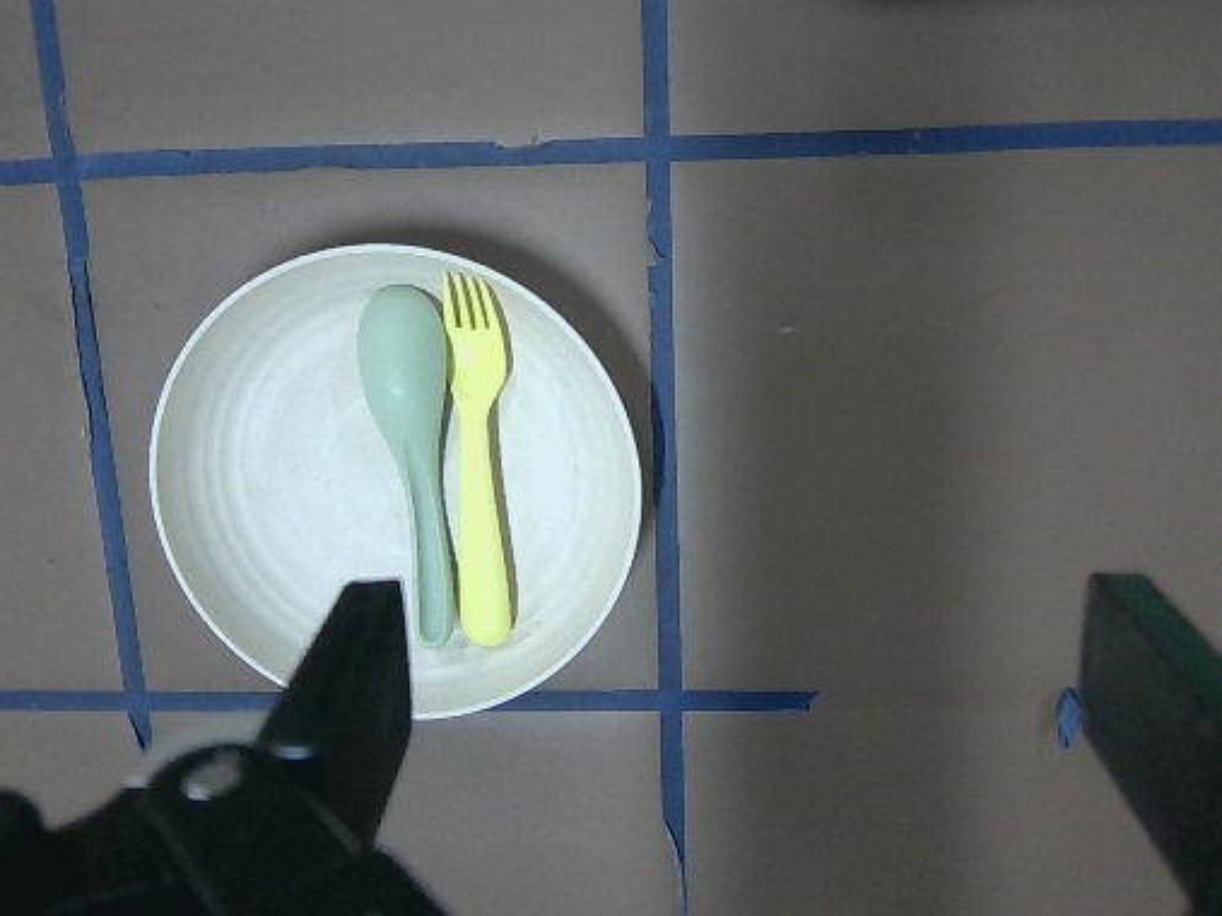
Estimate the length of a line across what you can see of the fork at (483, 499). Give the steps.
Physical span: about 15.5 cm
Opposite edges: (473, 277), (491, 645)
Apparent span = sqrt((491 - 473)^2 + (645 - 277)^2) = 368 px
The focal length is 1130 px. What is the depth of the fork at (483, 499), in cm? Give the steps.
Depth = focal length * physical span / apparent span = 1130 * 15.5 / 368 = 47.6 cm
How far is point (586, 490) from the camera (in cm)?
46.6
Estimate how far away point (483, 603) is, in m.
0.467
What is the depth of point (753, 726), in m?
0.494
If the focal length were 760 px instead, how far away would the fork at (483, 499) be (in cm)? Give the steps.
Depth = focal length * physical span / apparent span = 760 * 15.5 / 368 = 32.0 cm
